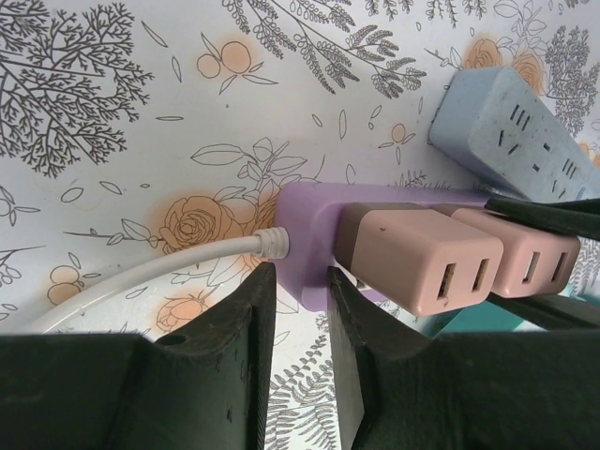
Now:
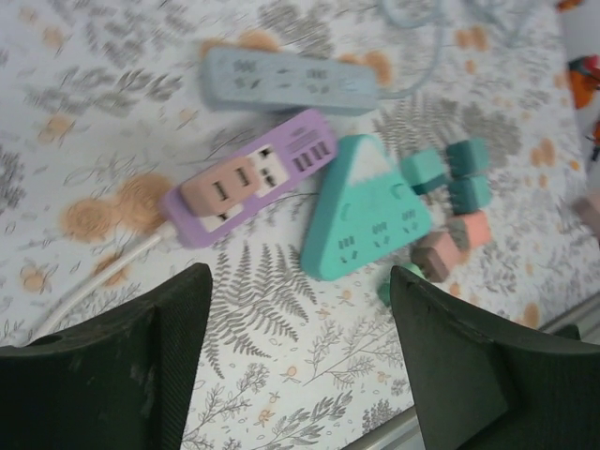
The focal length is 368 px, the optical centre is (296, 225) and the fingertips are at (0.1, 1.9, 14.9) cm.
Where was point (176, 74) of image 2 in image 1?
[424, 67]
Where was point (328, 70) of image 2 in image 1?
[580, 169]
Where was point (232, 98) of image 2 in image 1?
[481, 158]
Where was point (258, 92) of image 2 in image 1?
[509, 162]
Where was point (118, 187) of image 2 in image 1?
[259, 196]
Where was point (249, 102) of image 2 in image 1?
[492, 171]
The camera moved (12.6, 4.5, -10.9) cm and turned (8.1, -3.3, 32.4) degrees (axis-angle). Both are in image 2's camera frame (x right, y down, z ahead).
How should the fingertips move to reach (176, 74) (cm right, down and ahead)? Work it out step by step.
Match in image 1: (424, 67)
Lens distortion: small
Without the rotation = (424, 67) rotated by (-8.1, 3.3, -32.4) degrees = (352, 75)
Parallax in x = 352 − 176 = 176 px
Pixels from centre = 352 − 296 = 56 px
Depth = (focal length × move right − pixels from centre × move ahead) ÷ parallax = (368 × 12.6 − 56 × (-10.9)) ÷ 176 = (4636.8 − (-610.4)) ÷ 176 = 5247.2 ÷ 176 = 29.8 cm
Right of the camera = (x − centre x) × depth ÷ focal length = (176 − 296) × 29.8 ÷ 368 = -9.7 cm
Down from the camera = (y − centre y) × depth ÷ focal length = (74 − 225) × 29.8 ÷ 368 = -12.2 cm
Offset = (right, down, depth) − fingertips = (-9.7, -12.2, 29.8) − (0.1, 1.9, 14.9) = (-9.8, -14.1, 14.9) cm
Between the fingers? no
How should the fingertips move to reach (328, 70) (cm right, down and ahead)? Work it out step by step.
Match in image 1: (580, 169)
Lens distortion: small
Without the rotation = (580, 169) rotated by (-8.1, 3.3, -32.4) degrees = (540, 69)
Parallax in x = 540 − 328 = 212 px
Pixels from centre = 540 − 296 = 244 px
Depth = (focal length × move right − pixels from centre × move ahead) ÷ parallax = (368 × 12.6 − 244 × (-10.9)) ÷ 212 = (4636.8 − (-2659.6)) ÷ 212 = 7296.4 ÷ 212 = 34.4 cm
Right of the camera = (x − centre x) × depth ÷ focal length = (328 − 296) × 34.4 ÷ 368 = 3.0 cm
Down from the camera = (y − centre y) × depth ÷ focal length = (70 − 225) × 34.4 ÷ 368 = -14.5 cm
Offset = (right, down, depth) − fingertips = (3.0, -14.5, 34.4) − (0.1, 1.9, 14.9) = (2.9, -16.4, 19.5) cm
Between the fingers? no
